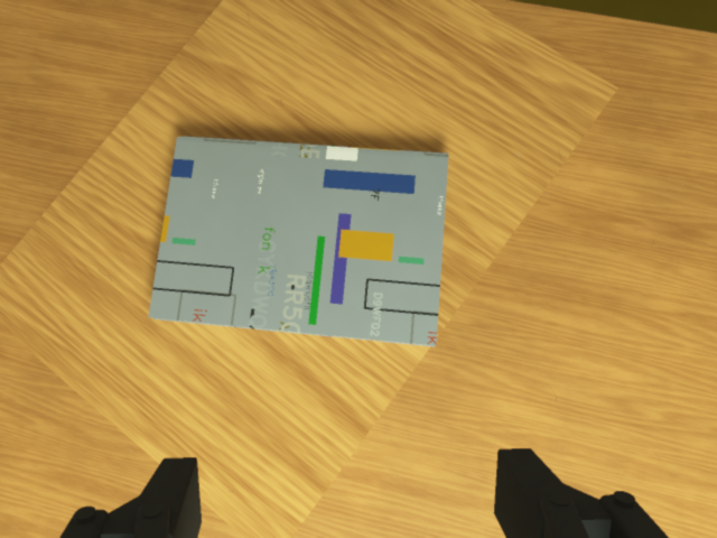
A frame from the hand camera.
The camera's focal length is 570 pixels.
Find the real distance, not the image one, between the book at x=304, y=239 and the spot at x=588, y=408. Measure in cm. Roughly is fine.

20

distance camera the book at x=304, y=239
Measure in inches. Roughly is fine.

14

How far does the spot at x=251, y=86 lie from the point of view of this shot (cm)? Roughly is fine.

39

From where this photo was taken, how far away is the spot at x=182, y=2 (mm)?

400

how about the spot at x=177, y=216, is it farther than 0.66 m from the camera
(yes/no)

no

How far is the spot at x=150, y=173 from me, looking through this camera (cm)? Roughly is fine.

37

